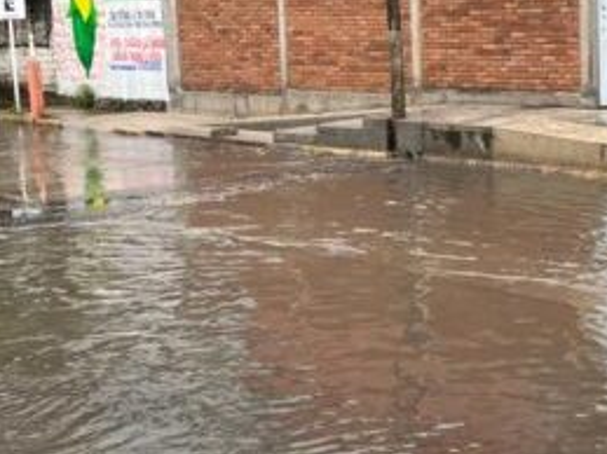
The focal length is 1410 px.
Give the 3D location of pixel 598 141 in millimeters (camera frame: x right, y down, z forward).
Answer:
(2893, -836, 13596)

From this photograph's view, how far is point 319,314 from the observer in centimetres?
823

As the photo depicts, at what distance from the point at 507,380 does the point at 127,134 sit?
14792mm

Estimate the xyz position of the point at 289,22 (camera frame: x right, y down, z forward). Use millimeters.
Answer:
(-209, -3076, 21040)

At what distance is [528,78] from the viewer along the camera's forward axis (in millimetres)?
17084

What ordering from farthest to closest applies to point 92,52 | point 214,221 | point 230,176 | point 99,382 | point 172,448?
point 92,52, point 230,176, point 214,221, point 99,382, point 172,448

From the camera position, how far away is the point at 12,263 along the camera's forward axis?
10461 millimetres

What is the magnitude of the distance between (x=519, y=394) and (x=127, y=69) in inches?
763

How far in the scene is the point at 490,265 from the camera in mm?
9405

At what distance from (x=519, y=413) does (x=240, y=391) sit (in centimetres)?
137

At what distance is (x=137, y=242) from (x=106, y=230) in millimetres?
766

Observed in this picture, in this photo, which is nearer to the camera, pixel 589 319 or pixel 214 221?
pixel 589 319

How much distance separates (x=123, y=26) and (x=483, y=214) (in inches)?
575

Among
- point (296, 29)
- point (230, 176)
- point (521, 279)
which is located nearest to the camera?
point (521, 279)

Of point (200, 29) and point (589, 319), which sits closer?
point (589, 319)

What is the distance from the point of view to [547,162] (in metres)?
14.1

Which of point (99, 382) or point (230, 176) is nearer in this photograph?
point (99, 382)

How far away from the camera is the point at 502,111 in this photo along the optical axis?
55.4ft

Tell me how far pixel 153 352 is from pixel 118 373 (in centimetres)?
41

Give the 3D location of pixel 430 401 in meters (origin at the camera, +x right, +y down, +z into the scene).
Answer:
(0.57, 0.79, 6.38)

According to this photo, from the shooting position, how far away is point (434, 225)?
1111 cm

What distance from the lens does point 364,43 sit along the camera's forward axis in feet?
64.3

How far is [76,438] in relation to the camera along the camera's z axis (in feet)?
20.3
